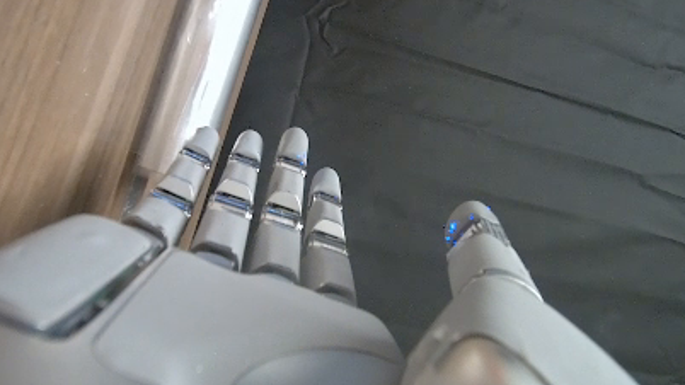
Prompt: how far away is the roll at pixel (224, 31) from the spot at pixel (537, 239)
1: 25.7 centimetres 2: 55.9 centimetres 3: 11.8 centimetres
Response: 2

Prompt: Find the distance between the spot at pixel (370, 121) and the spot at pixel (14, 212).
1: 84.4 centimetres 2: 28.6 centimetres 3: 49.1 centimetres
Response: 3

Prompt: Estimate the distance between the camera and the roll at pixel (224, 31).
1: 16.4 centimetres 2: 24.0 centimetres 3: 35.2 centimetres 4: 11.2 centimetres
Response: 2

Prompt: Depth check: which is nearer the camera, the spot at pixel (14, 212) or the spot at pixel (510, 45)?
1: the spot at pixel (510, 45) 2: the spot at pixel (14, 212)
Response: 2

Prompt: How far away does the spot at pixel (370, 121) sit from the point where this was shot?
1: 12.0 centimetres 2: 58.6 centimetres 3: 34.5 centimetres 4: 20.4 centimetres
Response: 2

